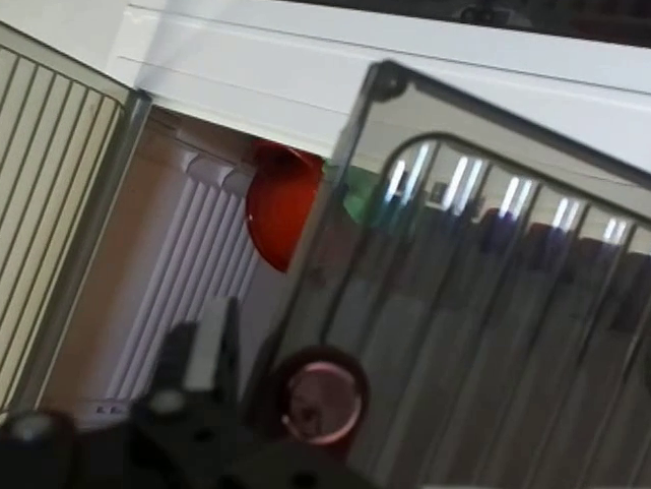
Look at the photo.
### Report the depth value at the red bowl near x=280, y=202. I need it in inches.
21.0 inches.

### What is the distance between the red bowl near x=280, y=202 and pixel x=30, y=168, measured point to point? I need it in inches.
7.5 inches.

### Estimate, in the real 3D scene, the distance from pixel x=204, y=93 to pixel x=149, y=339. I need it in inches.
8.0 inches.

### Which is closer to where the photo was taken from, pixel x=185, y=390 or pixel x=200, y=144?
Pixel x=185, y=390.

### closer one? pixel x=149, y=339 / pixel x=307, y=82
Pixel x=307, y=82.

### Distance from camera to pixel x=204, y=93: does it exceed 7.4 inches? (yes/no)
Yes.

